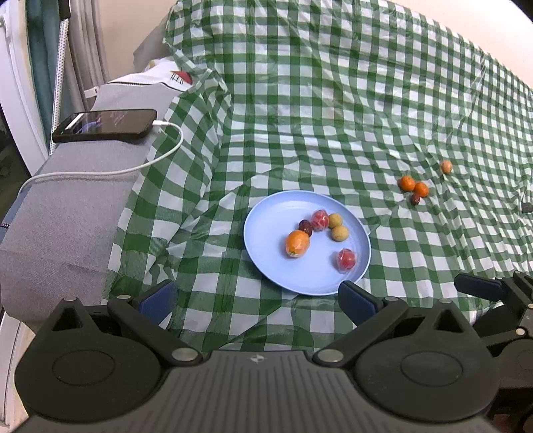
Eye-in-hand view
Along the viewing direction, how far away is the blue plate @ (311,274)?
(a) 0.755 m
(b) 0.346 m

b

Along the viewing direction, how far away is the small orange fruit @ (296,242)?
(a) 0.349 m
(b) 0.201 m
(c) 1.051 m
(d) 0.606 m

a

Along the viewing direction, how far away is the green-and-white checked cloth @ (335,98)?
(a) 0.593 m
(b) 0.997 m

a

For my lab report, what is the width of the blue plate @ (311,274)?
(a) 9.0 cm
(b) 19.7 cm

b

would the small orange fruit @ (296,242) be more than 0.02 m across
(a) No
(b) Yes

b

